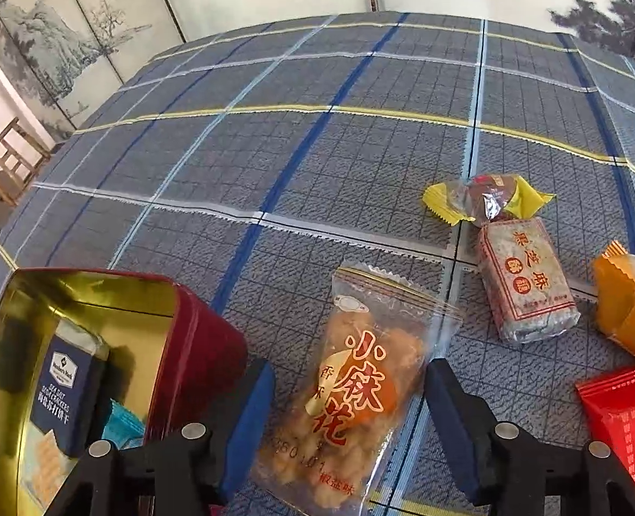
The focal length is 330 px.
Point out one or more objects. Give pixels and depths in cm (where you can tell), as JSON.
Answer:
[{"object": "tin", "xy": [206, 340], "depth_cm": 10.9}, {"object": "clear snack bag", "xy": [355, 402]}]

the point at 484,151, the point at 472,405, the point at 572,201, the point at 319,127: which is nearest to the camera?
the point at 472,405

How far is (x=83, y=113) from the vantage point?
3.754 ft

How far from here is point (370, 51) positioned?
0.286 metres

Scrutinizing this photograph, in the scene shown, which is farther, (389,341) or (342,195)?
(342,195)

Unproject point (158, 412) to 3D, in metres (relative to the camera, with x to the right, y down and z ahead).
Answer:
(-0.049, 0.045, 0.085)

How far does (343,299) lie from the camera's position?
0.424 ft

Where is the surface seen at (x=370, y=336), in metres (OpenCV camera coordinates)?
(0.019, 0.028, 0.115)

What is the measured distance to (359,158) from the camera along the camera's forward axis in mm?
193

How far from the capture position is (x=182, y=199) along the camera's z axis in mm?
214

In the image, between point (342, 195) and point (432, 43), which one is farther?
point (432, 43)

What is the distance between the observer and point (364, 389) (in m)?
0.104

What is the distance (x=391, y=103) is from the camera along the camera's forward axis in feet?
0.727

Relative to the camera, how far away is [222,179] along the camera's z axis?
0.214 meters

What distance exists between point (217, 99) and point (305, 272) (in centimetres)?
23.5

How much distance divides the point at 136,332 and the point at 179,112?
242 millimetres

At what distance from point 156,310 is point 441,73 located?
27.2 centimetres

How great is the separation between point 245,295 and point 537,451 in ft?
0.448
